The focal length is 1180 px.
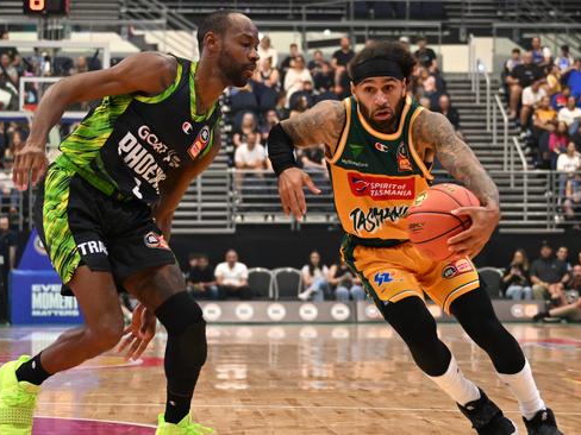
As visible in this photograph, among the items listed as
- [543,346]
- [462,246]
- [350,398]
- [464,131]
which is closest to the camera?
[462,246]

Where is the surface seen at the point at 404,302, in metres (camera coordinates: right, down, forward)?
(0.57, 0.43, 5.87)

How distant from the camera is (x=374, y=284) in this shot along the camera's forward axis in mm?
6030

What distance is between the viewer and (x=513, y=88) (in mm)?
25309

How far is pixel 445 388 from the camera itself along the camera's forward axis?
234 inches

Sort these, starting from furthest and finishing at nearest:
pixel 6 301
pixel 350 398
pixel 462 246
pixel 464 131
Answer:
pixel 464 131, pixel 6 301, pixel 350 398, pixel 462 246

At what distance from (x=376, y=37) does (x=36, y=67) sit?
11.1m

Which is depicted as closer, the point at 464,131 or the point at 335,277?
the point at 335,277

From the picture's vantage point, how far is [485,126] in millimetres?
25499

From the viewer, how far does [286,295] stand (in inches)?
809

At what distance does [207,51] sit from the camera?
5.77 meters

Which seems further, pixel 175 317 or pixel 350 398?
pixel 350 398

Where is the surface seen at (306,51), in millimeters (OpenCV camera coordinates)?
(374, -3868, 27389)

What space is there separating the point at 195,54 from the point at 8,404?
21659 millimetres

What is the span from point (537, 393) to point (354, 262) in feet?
3.85

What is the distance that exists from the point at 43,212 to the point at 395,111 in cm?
182

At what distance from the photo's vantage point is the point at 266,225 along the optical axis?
71.6 ft

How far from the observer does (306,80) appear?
929 inches

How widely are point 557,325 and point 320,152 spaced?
5.67 meters

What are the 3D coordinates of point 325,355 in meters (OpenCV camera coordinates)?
(0.37, 1.45, 12.32)

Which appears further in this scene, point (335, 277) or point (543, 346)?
point (335, 277)

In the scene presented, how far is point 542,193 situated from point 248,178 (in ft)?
19.5

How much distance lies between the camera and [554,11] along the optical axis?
29.2 metres
